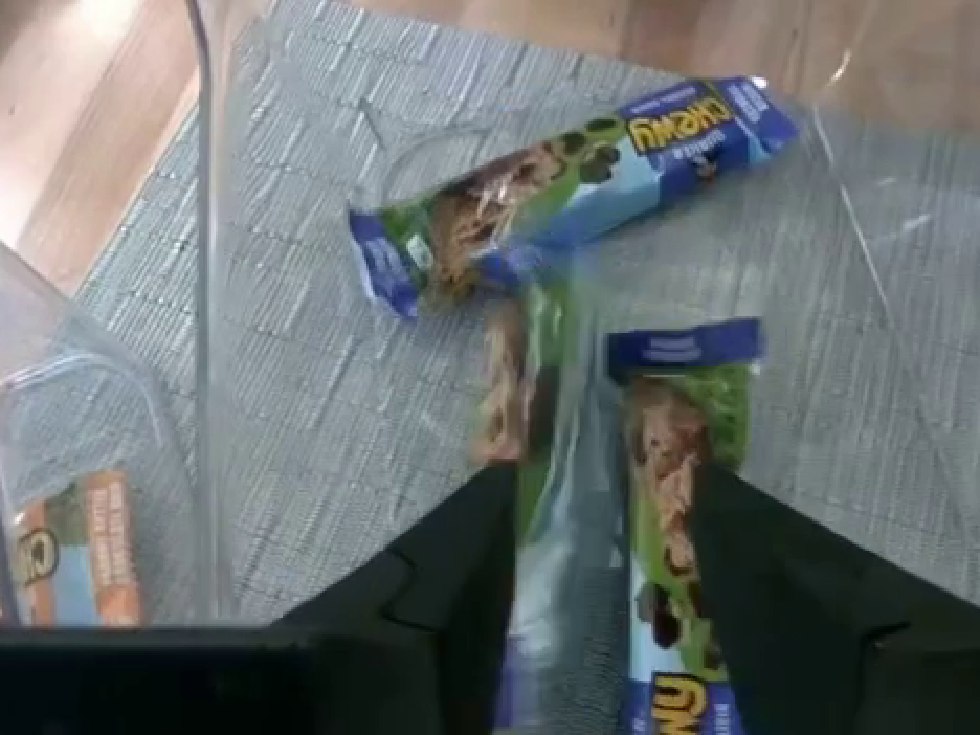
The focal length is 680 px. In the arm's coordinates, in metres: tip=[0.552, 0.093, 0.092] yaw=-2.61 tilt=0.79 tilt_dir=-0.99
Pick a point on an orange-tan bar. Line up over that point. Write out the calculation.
Orange-tan bar: at (47, 568)
Where the gripper would land: (609, 570)
Gap right in the image ≈ -0.137 m
Gap up in the image ≈ -0.001 m
Image right, in the arm's axes = (cos(yaw), sin(yaw)) = (cos(-2.61), sin(-2.61)) = (-0.862, -0.507)
Image up, in the arm's axes = (-sin(yaw), cos(yaw)) = (0.507, -0.862)
Move = gap right × image right + gap up × image up = -0.137 × (-0.862, -0.507) + (-0.001) × (0.507, -0.862) = (0.118, 0.070) m
New position = tip + move = (0.552, 0.093) + (0.118, 0.070) = (0.670, 0.163) m
Length of the move = √(0.118² + 0.070²) = 0.137 m
Already lined up (within 0.02 m)? 0.137 ≥ 0.02, so no
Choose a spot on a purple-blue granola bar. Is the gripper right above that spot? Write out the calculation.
Purple-blue granola bar: at (677, 451)
Where the gripper would land: (609, 570)
Gap right in the image ≈ 0.016 m
Gap up in the image ≈ 0.024 m
Image right, in the arm's axes = (cos(yaw), sin(yaw)) = (cos(-2.61), sin(-2.61)) = (-0.862, -0.507)
Image up, in the arm's axes = (-sin(yaw), cos(yaw)) = (0.507, -0.862)
Move = gap right × image right + gap up × image up = 0.016 × (-0.862, -0.507) + 0.024 × (0.507, -0.862) = (-0.002, -0.029) m
New position = tip + move = (0.552, 0.093) + (-0.002, -0.029) = (0.550, 0.064) m
Length of the move = √((-0.002)² + (-0.029)²) = 0.029 m
Lined up (within 0.02 m)? 0.029 ≥ 0.02, so no
